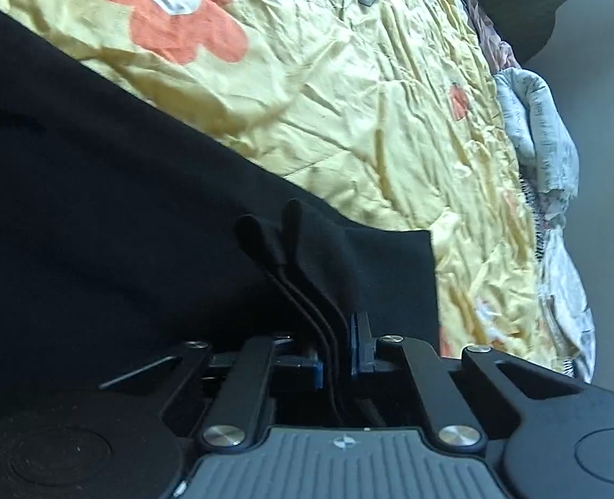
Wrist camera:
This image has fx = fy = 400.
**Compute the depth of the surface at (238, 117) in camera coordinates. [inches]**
Roughly 7.1 in

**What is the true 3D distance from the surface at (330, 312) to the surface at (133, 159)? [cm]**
Roughly 8.8 cm

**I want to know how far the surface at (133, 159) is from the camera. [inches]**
Roughly 5.3 in

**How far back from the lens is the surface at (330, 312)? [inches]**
Roughly 4.9 in

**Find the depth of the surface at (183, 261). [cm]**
Roughly 14.6 cm

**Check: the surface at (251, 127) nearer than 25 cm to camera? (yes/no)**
Yes

